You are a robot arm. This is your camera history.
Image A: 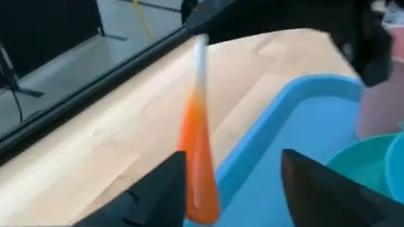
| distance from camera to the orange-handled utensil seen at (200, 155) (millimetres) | 125 |
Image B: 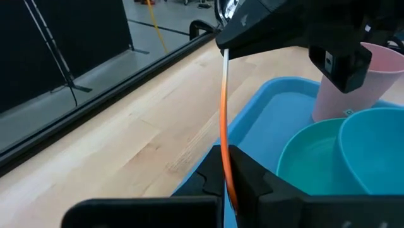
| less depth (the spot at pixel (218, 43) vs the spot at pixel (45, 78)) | spot at pixel (218, 43) |
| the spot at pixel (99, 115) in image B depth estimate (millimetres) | 332 |
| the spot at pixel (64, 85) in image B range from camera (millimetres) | 1836 |
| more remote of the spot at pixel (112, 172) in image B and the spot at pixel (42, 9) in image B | spot at pixel (42, 9) in image B |
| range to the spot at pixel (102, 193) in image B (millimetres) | 229 |
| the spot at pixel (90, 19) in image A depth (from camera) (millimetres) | 2321 |
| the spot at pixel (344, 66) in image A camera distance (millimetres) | 441 |
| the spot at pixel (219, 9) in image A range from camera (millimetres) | 147 |
